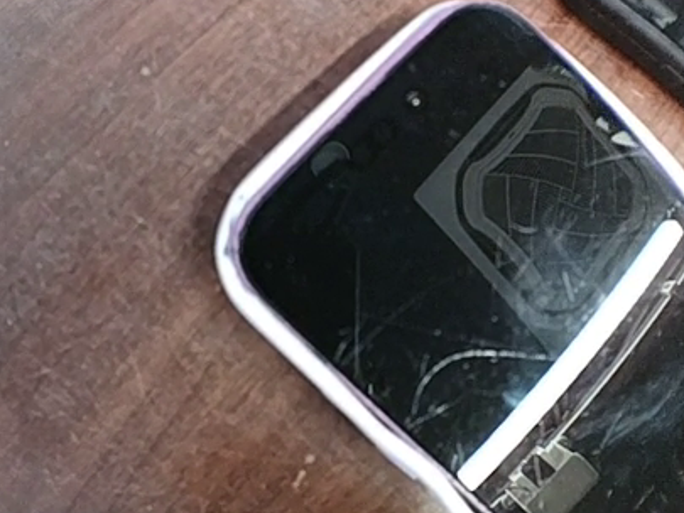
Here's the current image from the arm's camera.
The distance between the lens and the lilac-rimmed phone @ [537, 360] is 9.3 centimetres.
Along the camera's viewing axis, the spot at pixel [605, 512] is 9.4 centimetres out.
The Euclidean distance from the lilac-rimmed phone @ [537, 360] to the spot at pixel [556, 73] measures 5.3 centimetres.
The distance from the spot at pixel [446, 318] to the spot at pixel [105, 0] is 9.6 centimetres.
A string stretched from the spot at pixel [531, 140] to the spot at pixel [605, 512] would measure 7.1 centimetres.
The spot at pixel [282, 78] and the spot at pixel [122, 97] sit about 3.3 centimetres from each other.
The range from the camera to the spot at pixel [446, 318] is 9.3 centimetres.
